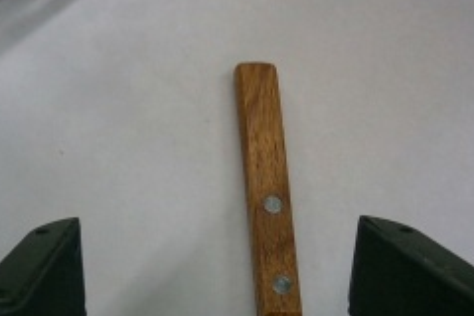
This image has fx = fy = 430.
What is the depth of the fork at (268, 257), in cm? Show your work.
Real size: about 1.3 cm
Endpoints: (253, 259), (294, 255)
Apparent size = sqrt((294 - 253)^2 + (259 - 255)^2) = 41 px
Depth = focal length * real size / apparent size = 430 * 1.3 / 41 = 13.6 cm
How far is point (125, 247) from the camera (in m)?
0.140
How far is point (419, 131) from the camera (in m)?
0.172
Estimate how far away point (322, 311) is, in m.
0.140
